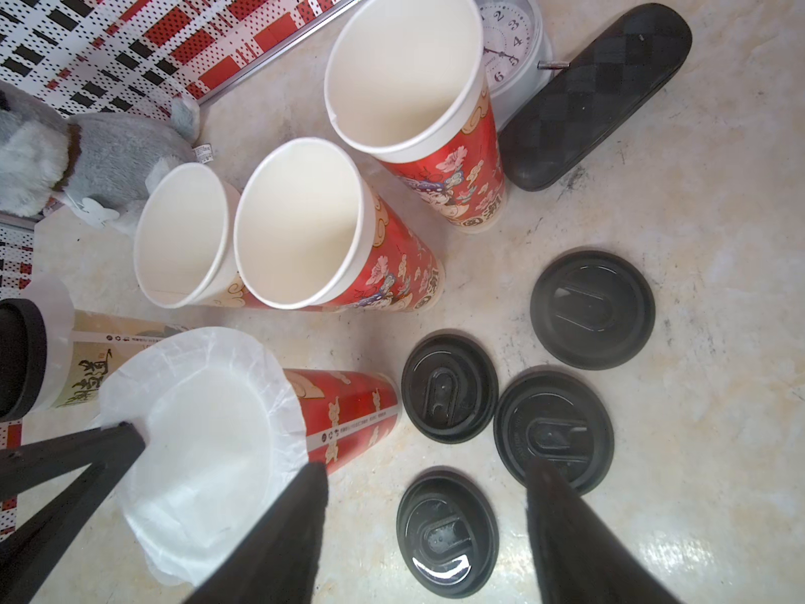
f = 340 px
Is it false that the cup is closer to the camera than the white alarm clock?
no
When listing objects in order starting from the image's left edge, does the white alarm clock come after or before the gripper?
after
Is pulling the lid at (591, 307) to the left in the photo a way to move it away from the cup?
no
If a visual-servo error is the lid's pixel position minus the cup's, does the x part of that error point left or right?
right
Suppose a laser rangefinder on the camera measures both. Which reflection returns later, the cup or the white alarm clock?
the white alarm clock
